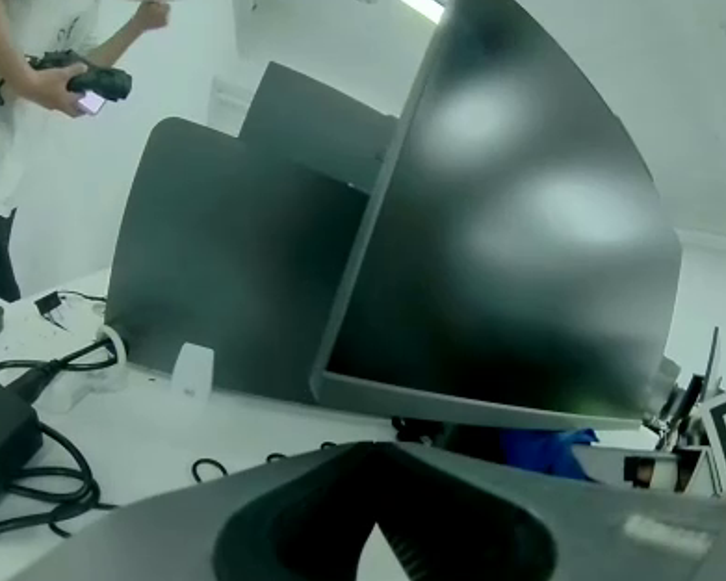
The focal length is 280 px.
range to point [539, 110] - 0.164 m.
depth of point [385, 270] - 0.135 m.
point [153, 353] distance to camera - 0.239 m.
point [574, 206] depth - 0.189 m.
